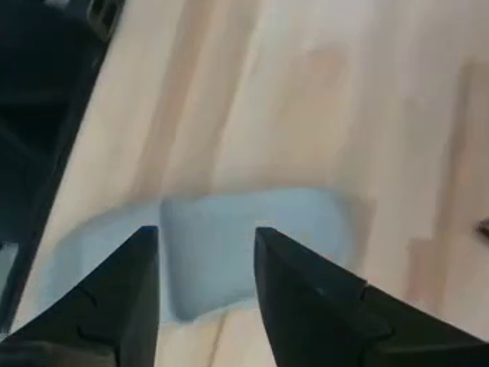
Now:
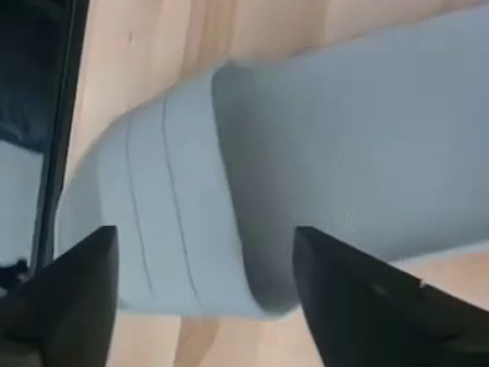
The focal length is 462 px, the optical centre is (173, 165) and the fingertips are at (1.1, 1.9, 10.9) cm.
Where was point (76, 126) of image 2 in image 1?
[53, 218]
